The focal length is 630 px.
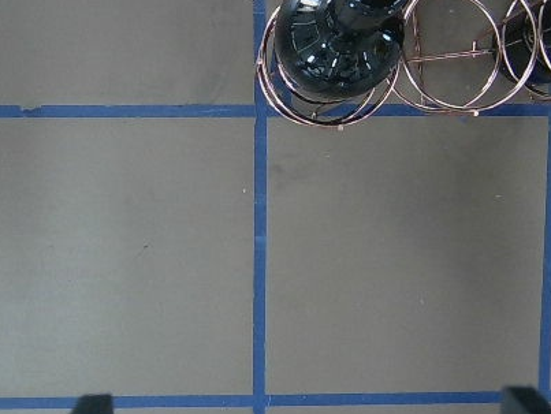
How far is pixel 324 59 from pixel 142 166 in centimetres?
22.4

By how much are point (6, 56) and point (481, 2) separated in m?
0.378

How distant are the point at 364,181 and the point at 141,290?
0.662 ft

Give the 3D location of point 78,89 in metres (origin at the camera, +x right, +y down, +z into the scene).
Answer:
(-0.156, -0.093, 0.491)

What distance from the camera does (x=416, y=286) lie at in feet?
1.733

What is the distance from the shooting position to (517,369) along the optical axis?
54.3cm

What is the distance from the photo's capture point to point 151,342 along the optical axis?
0.524 m

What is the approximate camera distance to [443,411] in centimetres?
54.5

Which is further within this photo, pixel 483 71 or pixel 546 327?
pixel 546 327

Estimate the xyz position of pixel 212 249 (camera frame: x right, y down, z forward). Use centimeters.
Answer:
(-5.1, 3.4, 51.5)

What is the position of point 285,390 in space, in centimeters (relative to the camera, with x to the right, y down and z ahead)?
(0.8, 15.2, 53.6)

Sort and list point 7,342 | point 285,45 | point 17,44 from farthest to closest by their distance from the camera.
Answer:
1. point 7,342
2. point 17,44
3. point 285,45

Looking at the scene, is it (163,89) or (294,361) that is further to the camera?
(294,361)

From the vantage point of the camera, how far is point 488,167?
517 mm

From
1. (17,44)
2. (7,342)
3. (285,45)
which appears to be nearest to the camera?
(285,45)

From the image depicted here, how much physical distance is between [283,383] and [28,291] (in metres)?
0.222

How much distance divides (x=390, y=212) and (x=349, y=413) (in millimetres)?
172

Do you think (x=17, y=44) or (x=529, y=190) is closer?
(x=17, y=44)

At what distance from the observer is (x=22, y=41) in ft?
1.585

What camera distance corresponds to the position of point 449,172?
51.6 centimetres

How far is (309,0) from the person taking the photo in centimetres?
32.5

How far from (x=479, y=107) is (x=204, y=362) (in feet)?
0.985

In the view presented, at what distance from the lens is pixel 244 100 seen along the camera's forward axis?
0.499 meters
